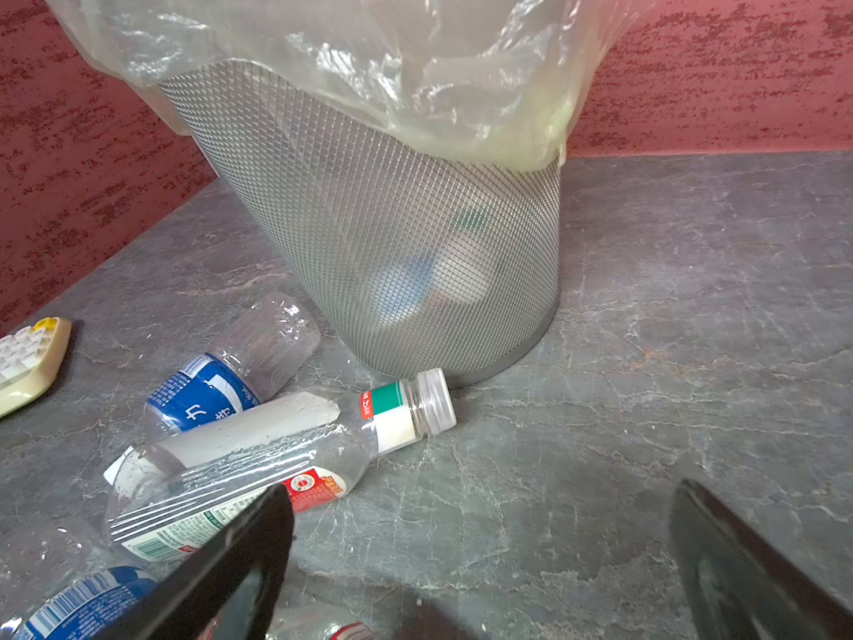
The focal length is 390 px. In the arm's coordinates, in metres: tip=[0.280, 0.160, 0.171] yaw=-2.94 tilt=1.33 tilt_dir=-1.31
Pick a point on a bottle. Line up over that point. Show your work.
Bottle: at (172, 501)
Where the gripper would land: below the image
Offset right in the image ≈ -0.198 m
Offset up in the image ≈ 0.056 m
Image right, in the arm's axes = (cos(yaw), sin(yaw)) = (cos(-2.94), sin(-2.94)) = (-0.980, -0.200)
Image up, in the arm's axes = (-sin(yaw), cos(yaw)) = (0.200, -0.980)
Move = offset right * image right + offset up * image up = -0.198 * (-0.980, -0.200) + 0.056 * (0.200, -0.980) = (0.205, -0.015) m
Goal = tip + move = (0.280, 0.160) + (0.205, -0.015) = (0.485, 0.145) m
Distance to move = sqrt(0.205^2 + (-0.015)^2) = 0.206 m
Lined up already (within 0.02 m)? 0.206 >= 0.02, so no
